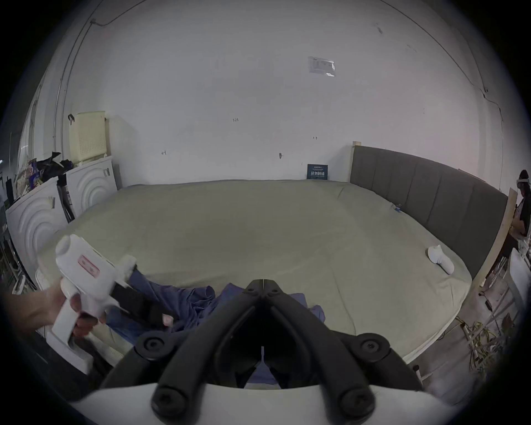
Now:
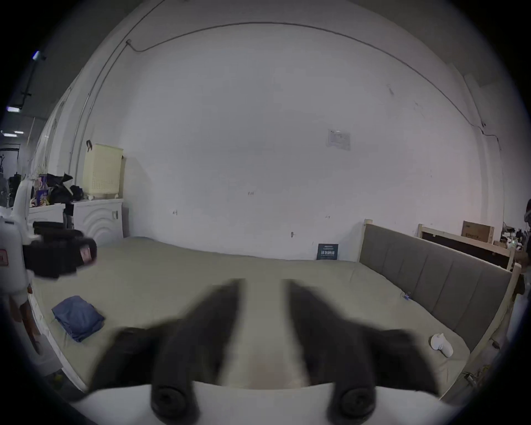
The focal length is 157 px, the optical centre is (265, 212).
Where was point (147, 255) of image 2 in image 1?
[141, 196]
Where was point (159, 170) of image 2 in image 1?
[143, 118]
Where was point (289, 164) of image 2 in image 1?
[271, 89]
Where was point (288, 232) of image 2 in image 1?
[275, 154]
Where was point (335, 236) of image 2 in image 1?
[324, 157]
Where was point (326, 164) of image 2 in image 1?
[309, 88]
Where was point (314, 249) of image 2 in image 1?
[303, 170]
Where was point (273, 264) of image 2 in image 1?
[262, 184]
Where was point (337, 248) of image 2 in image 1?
[326, 169]
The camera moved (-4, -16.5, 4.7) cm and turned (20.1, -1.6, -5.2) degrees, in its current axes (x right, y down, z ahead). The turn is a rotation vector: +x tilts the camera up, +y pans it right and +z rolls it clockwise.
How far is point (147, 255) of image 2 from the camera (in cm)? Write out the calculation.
In image 1: (141, 196)
Lens distortion: too large to triangulate
Depth ~ 84.6 cm
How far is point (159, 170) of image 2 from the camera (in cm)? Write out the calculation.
In image 1: (143, 118)
Lens distortion: too large to triangulate
Depth ~ 116.6 cm
